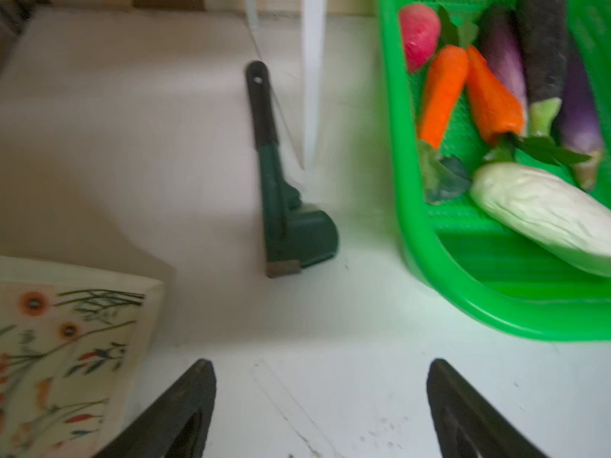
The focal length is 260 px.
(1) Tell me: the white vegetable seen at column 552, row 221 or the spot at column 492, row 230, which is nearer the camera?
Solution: The white vegetable seen at column 552, row 221.
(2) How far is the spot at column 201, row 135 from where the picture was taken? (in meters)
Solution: ~0.26 meters.
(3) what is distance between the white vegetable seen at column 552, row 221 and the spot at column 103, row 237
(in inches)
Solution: ~14 inches.
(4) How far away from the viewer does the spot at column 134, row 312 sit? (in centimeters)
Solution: ~20 centimeters.
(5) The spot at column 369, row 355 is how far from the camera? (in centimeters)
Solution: ~19 centimeters.
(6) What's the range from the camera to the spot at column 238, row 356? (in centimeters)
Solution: ~19 centimeters.
